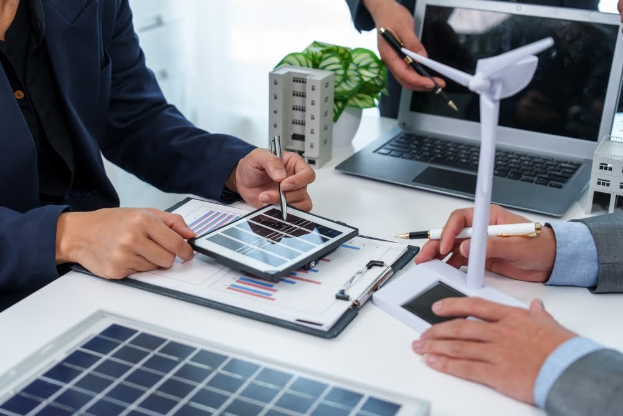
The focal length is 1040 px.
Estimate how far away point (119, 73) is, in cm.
130.0
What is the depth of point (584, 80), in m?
1.269
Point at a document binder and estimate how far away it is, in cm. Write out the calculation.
Pixel: (282, 322)
Endpoints: (73, 267), (402, 267)
Apparent size = 402 − 73 = 329 px
Real size ≈ 29.6 cm
Depth = focal length × real size / apparent size = 1040 × 29.6 / 329 = 93.6 cm
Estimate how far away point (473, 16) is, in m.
1.331
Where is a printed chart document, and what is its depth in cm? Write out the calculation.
Pixel: (273, 295)
Endpoints: (131, 275), (372, 280)
Apparent size = √((372 − 131)² + (280 − 275)²) = 241 px
Real size ≈ 22.6 cm
Depth = focal length × real size / apparent size = 1040 × 22.6 / 241 = 97.5 cm
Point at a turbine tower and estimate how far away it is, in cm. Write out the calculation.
Pixel: (489, 91)
Endpoints: (471, 286), (497, 56)
Apparent size = √((497 − 471)² + (286 − 56)²) = 231 px
Real size ≈ 19.4 cm
Depth = focal length × real size / apparent size = 1040 × 19.4 / 231 = 87.3 cm
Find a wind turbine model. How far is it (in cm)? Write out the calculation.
Pixel: (437, 272)
Endpoints: (424, 329), (509, 52)
Apparent size = √((509 − 424)² + (329 − 52)²) = 290 px
Real size ≈ 25.6 cm
Depth = focal length × real size / apparent size = 1040 × 25.6 / 290 = 91.8 cm
